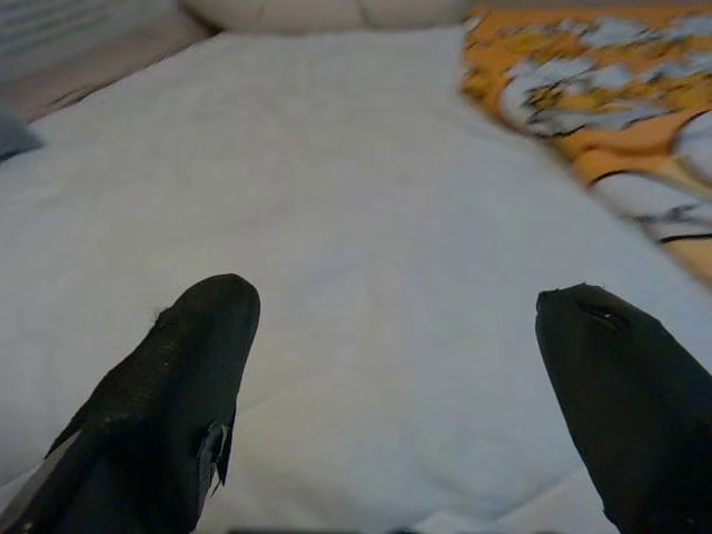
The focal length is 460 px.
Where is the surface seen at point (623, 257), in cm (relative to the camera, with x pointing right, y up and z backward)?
(22.6, 1.1, -38.5)

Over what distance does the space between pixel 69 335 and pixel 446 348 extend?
301 millimetres

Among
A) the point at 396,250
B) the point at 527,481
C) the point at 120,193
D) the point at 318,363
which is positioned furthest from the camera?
the point at 120,193

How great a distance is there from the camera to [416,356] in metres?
0.325

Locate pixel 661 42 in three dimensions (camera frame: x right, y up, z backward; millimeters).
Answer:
(545, 410, -811)

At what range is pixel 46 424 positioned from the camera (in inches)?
12.63

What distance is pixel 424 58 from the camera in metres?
0.874

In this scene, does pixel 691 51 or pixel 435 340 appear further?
pixel 691 51

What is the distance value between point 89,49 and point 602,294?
1.127m

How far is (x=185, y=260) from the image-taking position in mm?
431

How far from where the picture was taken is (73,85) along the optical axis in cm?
89.2

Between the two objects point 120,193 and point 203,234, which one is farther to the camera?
point 120,193

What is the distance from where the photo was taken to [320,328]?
0.352 m

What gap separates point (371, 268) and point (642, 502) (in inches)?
13.33

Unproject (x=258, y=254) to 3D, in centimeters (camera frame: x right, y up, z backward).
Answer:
(-9.5, 1.5, -43.1)

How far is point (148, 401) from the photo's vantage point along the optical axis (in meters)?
0.059

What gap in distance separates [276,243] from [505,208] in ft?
0.759

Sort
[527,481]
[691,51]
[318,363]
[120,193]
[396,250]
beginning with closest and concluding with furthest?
1. [527,481]
2. [318,363]
3. [396,250]
4. [120,193]
5. [691,51]

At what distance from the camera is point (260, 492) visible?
0.279 m

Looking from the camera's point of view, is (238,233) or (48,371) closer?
(48,371)

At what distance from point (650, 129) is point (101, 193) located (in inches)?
24.57

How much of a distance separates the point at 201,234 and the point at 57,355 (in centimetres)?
16.8

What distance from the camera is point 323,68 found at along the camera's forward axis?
34.94 inches
